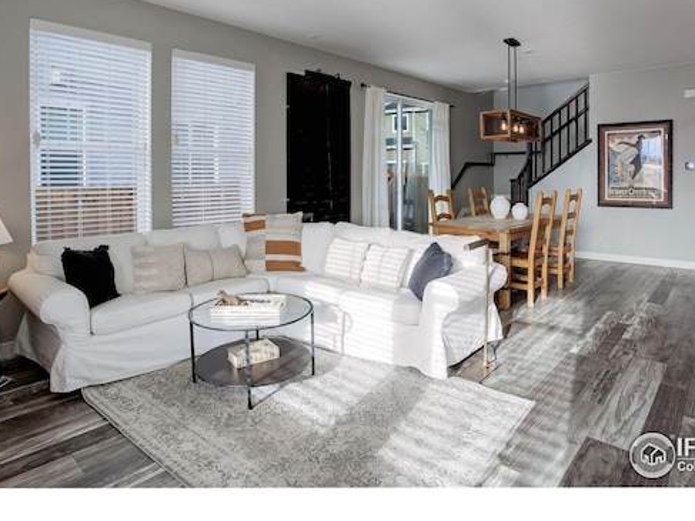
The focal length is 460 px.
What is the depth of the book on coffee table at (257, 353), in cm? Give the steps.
Edge pixels: (227, 359), (278, 346)
True span ≈ 32.5 cm
Apparent span = √((278 − 227)² + (359 − 346)²) = 53 px
Distance = focal length × true span / apparent span = 460 × 32.5 / 53 = 282.1 cm
